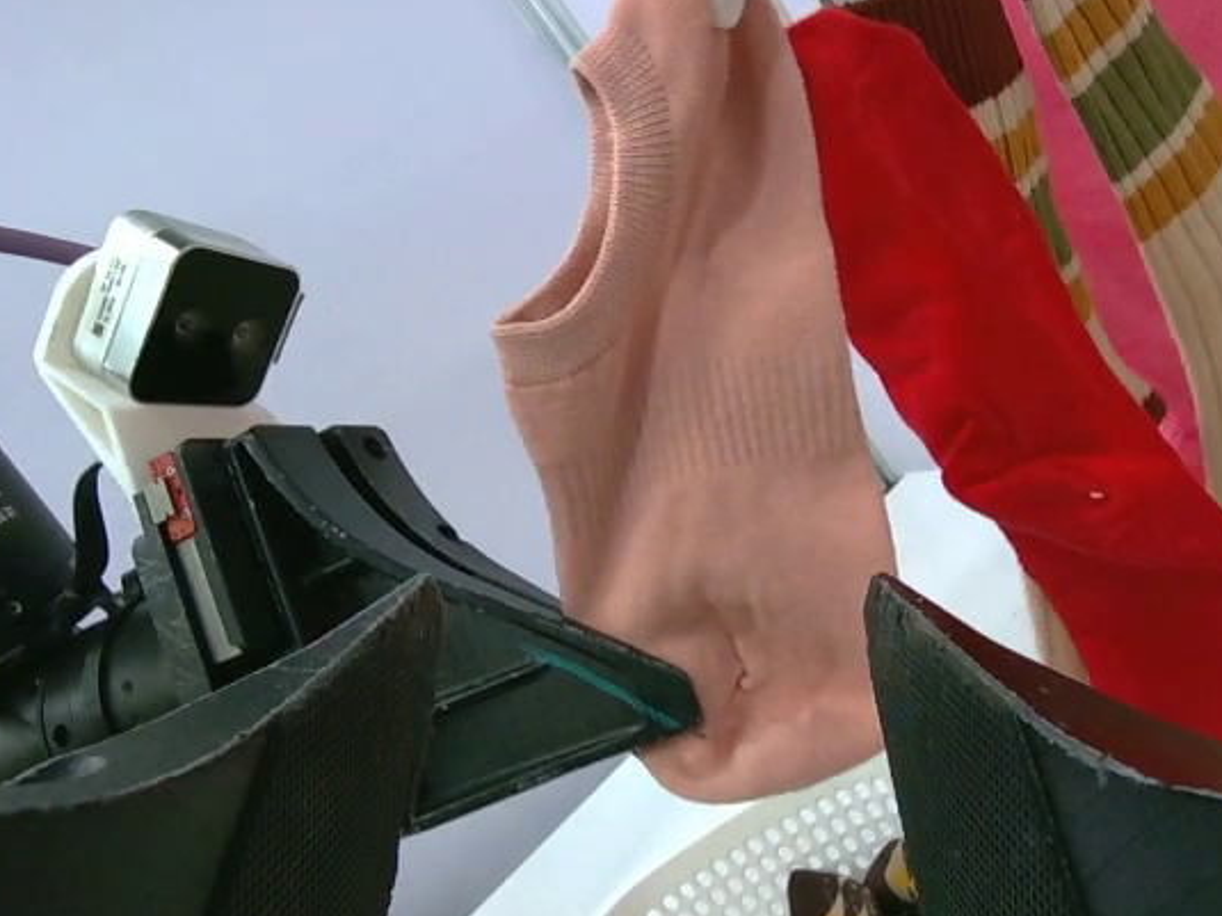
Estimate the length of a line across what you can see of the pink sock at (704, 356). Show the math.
Real size ≈ 7.4 cm
Edge pixels: (507, 394), (844, 330)
Size in the image = √((844 - 507)² + (394 - 330)²) = 343 px
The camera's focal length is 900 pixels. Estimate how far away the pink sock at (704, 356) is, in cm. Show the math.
Distance = focal length × real size / size in the image = 900 × 7.4 / 343 = 19.4 cm
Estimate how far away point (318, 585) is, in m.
0.21
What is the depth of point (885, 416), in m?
1.00
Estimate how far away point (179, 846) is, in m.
0.07
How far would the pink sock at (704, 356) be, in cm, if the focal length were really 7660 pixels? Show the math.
Distance = focal length × real size / size in the image = 7660 × 7.4 / 343 = 165.3 cm
